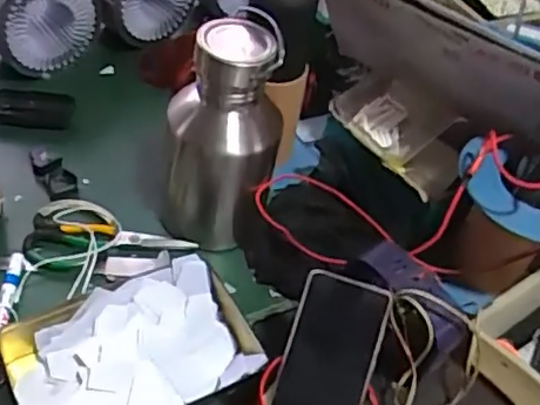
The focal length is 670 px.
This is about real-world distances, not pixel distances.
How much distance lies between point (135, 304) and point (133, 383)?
0.078 m

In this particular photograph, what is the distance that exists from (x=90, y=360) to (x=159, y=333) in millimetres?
67

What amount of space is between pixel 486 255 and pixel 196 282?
1.046ft

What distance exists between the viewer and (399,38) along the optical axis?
30.30 inches

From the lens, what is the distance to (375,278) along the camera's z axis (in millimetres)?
640

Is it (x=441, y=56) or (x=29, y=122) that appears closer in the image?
(x=441, y=56)

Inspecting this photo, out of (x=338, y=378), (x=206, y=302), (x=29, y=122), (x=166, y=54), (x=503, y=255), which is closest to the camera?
(x=338, y=378)

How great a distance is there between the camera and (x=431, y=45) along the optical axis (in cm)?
75.0

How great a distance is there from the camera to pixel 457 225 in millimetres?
766

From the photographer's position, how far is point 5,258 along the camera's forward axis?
0.706 meters

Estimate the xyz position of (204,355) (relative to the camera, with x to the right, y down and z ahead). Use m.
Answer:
(-0.062, 0.146, 0.636)

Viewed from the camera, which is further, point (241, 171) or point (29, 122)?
point (29, 122)

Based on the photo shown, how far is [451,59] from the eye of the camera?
74.0 cm

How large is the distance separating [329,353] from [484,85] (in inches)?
13.58

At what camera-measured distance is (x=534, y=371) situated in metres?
0.679

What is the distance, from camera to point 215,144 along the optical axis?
664 mm

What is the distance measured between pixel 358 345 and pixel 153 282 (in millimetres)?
202

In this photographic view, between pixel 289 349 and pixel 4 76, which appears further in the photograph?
pixel 4 76

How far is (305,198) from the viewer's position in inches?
30.40

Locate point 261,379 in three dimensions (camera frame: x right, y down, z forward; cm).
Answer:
(-0.8, 15.7, 59.3)

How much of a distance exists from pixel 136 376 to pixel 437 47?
46.6 cm

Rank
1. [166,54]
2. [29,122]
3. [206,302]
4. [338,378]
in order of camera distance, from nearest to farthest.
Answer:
[338,378], [206,302], [29,122], [166,54]

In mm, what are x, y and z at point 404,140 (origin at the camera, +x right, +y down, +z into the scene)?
(157, -73, 818)
